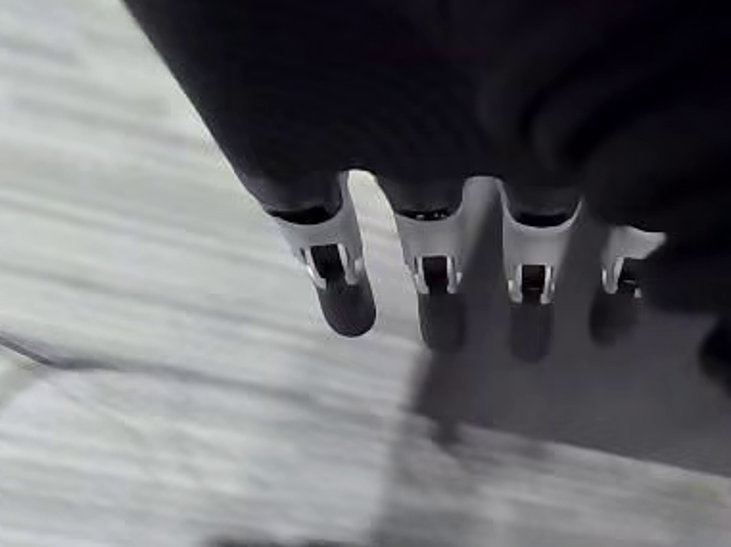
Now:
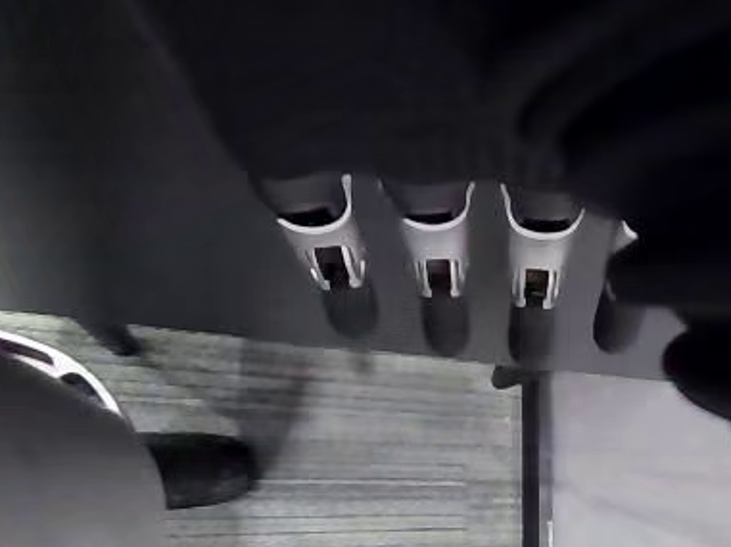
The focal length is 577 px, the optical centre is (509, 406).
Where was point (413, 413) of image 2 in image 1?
[657, 513]
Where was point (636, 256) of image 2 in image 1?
on the gripper
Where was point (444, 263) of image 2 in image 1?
on the gripper
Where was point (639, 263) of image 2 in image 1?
on the gripper
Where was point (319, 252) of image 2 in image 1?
on the gripper
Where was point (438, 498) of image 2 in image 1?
out of view
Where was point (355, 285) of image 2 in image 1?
on the gripper
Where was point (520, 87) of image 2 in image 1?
on the gripper
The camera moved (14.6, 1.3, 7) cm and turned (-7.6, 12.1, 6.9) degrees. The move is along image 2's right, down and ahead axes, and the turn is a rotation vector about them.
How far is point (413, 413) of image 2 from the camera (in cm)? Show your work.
In image 1: (657, 513)
Lens distortion: small
With the camera's turn undone = (657, 513) rotated by (7.6, -12.1, -6.9) degrees = (538, 423)
Disparity in x = 538 - 413 = 125 px
Pixels from centre = 538 - 509 = 29 px
Depth = (focal length · move right - pixels from centre · move ahead) / disparity = (577 · 14.6 - 29 · 7) / 125 = (8424.2 - 203) / 125 = 8221.2 / 125 = 65.8 cm
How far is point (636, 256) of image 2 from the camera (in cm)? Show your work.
In image 1: it moves with the camera, so can't triangulate
Estimated depth ≈ 6.5 cm
